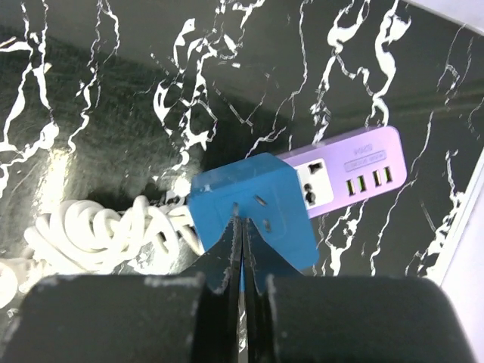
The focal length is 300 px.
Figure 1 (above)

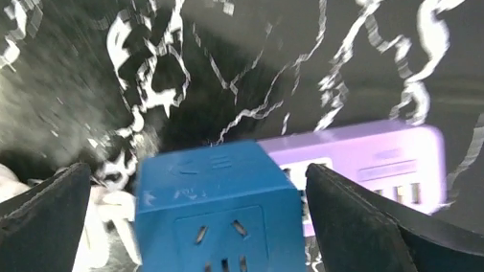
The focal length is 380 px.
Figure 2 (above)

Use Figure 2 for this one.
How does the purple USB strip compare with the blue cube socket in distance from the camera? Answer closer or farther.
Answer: farther
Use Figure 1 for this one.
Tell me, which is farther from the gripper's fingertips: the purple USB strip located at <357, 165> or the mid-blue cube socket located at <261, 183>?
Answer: purple USB strip
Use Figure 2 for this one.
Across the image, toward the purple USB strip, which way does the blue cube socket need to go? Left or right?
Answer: right
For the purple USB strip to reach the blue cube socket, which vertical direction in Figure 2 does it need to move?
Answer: down
